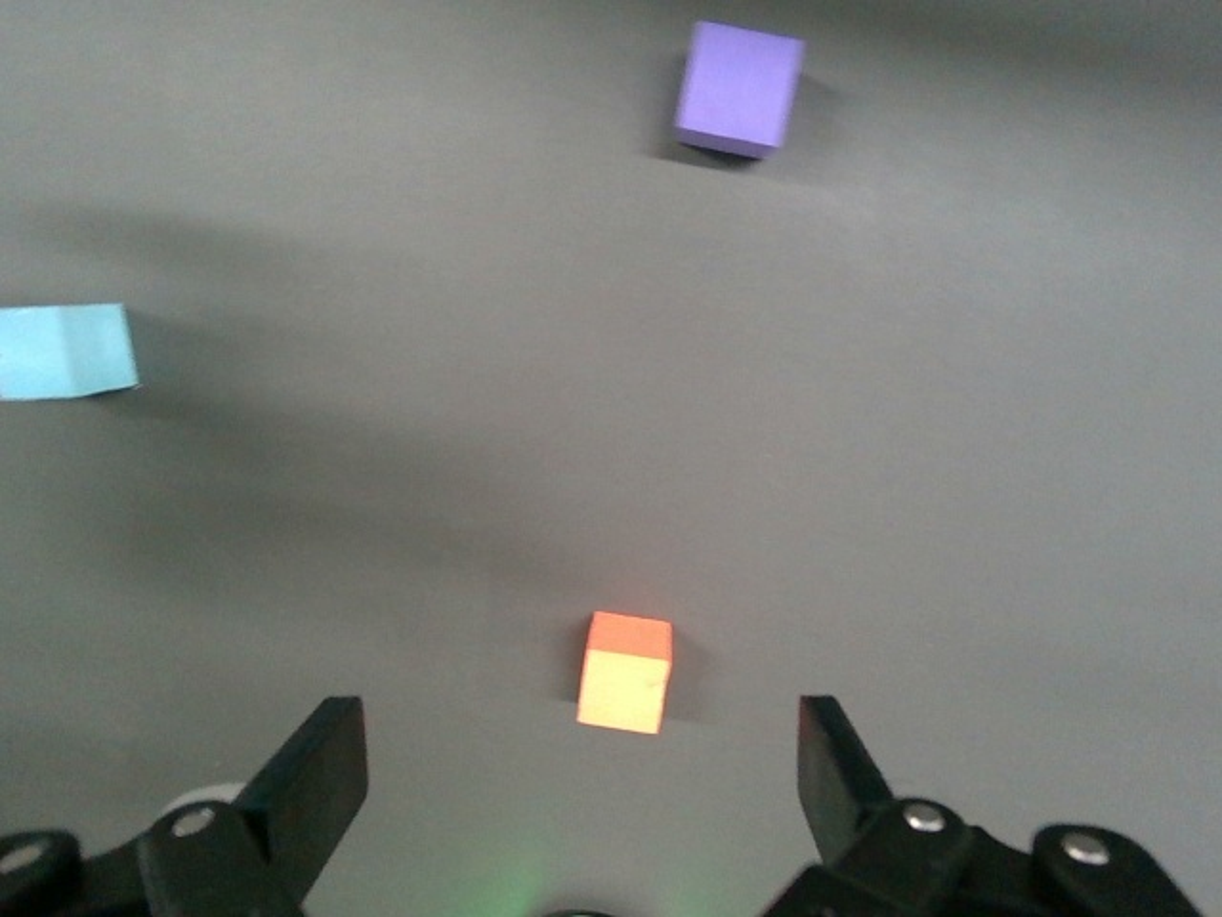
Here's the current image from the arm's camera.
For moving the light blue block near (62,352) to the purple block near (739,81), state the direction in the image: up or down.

up

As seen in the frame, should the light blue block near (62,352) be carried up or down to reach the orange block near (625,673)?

down

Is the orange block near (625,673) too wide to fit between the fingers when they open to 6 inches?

no

